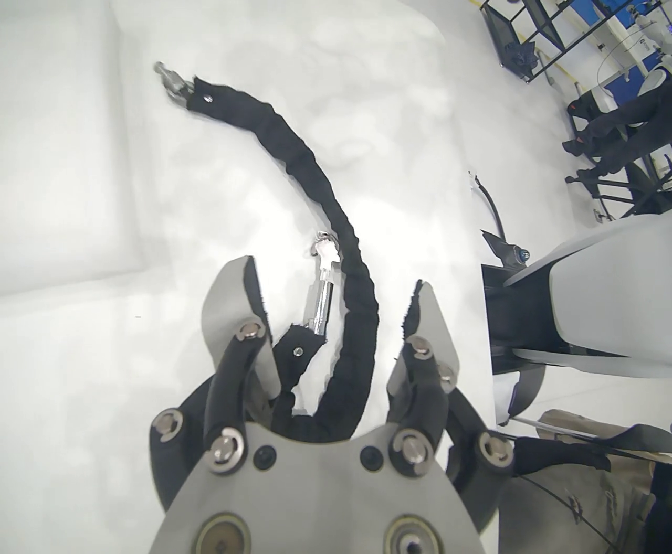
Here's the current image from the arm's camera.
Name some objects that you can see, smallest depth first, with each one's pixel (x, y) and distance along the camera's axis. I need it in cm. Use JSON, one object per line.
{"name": "black fabric chain lock", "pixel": [339, 411], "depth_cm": 20.6}
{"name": "black metal rack", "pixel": [503, 34], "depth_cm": 196.9}

